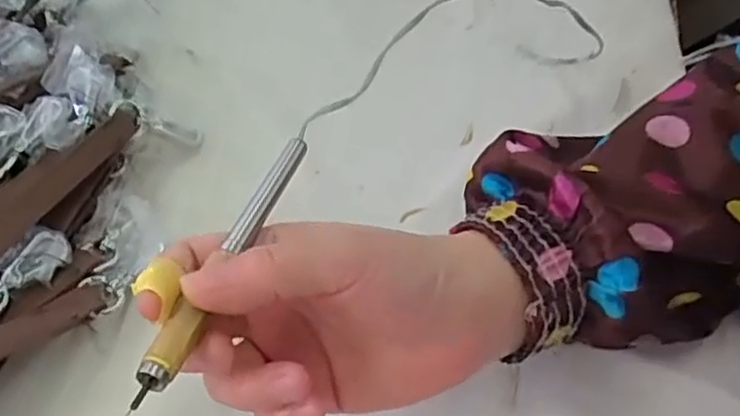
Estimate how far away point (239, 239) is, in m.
0.24
